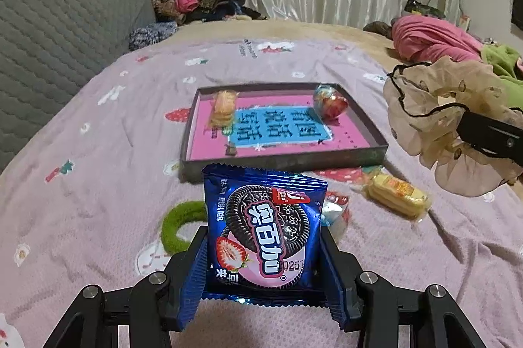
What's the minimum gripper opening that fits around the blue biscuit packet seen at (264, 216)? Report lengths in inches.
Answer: 2.1in
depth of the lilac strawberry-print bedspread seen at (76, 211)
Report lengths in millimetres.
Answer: 242mm
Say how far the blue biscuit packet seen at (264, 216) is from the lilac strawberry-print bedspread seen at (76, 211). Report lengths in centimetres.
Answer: 28.6cm
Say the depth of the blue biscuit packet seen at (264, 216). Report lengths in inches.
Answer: 4.3in
